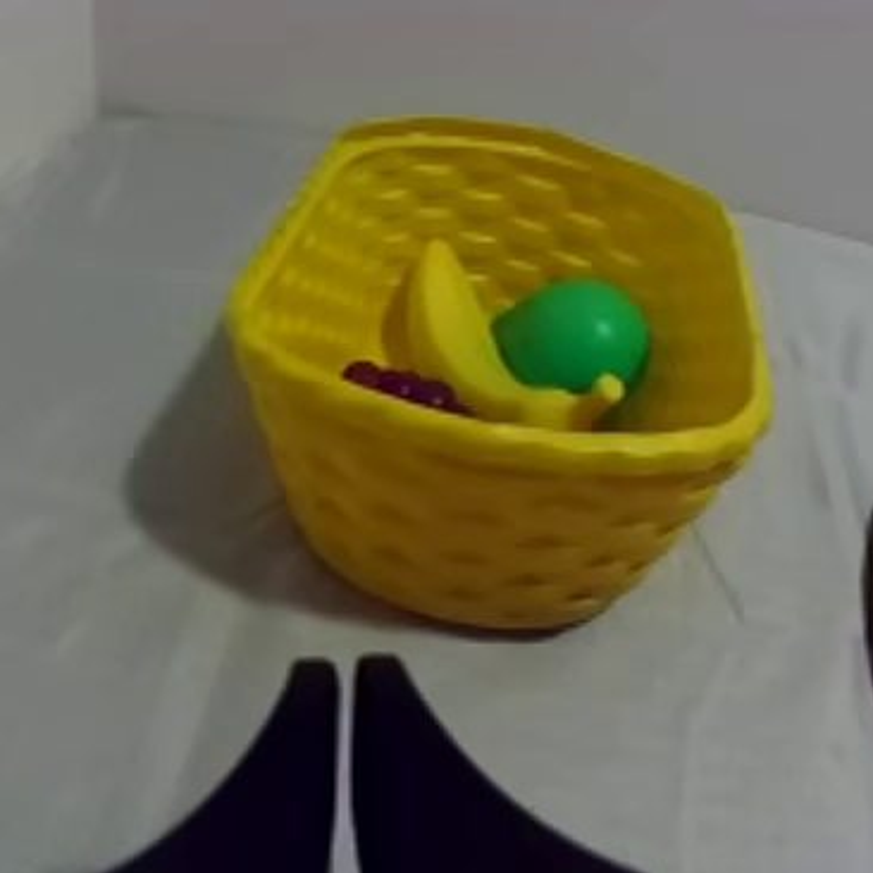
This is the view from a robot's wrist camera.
**If you measured from the camera, would the banana @ (449, 327) or the yellow basket @ (494, 523) be closer?**
The yellow basket.

**To grasp the green fruit @ (571, 335), what opening width is needed?**
Approx. 74 millimeters.

